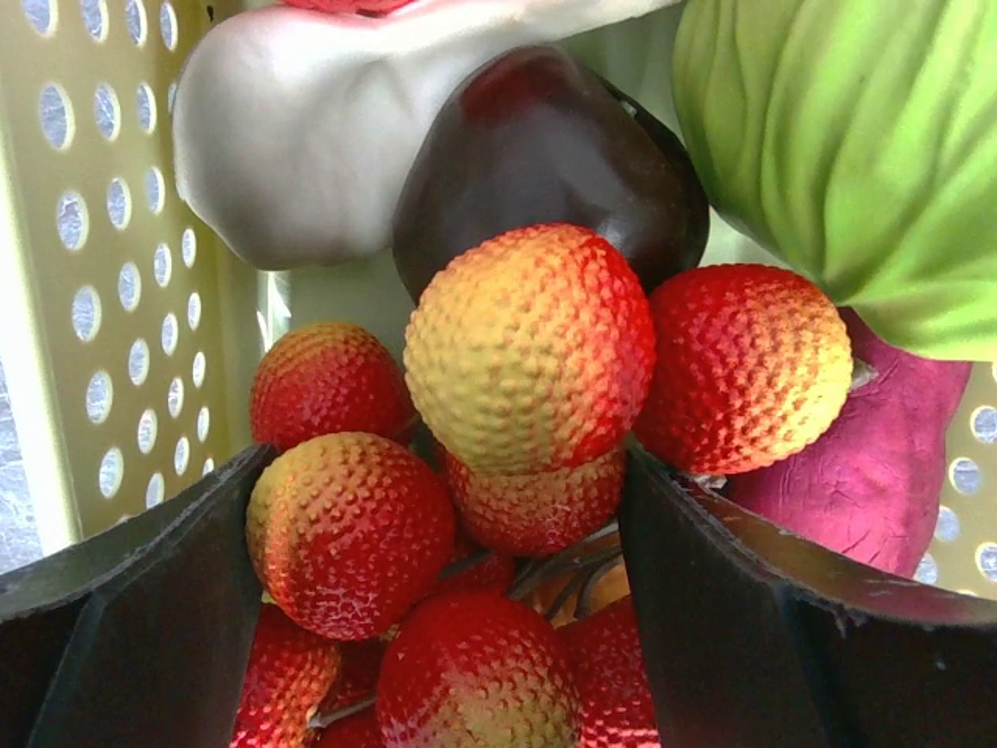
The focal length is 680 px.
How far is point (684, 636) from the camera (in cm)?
10.4
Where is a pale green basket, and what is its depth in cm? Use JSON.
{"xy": [140, 320], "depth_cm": 12.8}
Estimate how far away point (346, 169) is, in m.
0.139
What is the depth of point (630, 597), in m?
0.137
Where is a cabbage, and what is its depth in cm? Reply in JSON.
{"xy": [893, 123], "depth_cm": 8.7}
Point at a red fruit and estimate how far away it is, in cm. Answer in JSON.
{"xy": [475, 686], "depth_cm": 10.5}
